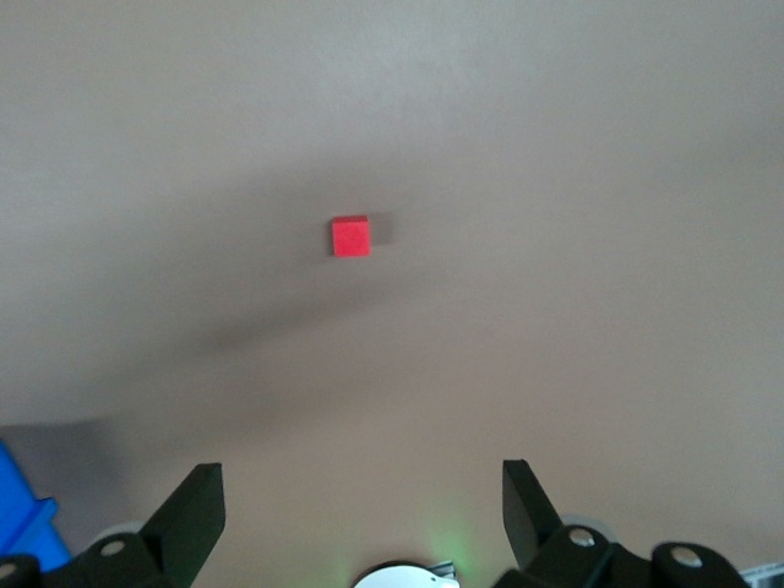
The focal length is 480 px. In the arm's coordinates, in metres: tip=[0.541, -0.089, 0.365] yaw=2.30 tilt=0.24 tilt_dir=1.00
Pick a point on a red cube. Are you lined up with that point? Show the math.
Red cube: pixel (349, 229)
Where the gripper would land: (358, 241)
Offset right in the picture ≈ -0.009 m
Offset up in the picture ≈ 0.013 m
Picture right, in the arm's axes = (cos(yaw), sin(yaw)) = (cos(2.30), sin(2.30)) = (-0.666, 0.746)
Picture up, in the arm's axes = (-sin(yaw), cos(yaw)) = (-0.746, -0.666)
Move = offset right * picture right + offset up * picture up = -0.009 * (-0.666, 0.746) + 0.013 * (-0.746, -0.666) = (-0.004, -0.015) m
Target = tip + move = (0.541, -0.089) + (-0.004, -0.015) = (0.537, -0.104) m
Length of the move = sqrt((-0.004)^2 + (-0.015)^2) = 0.016 m
Lined up (within 0.02 m)? 0.016 < 0.02, so yes
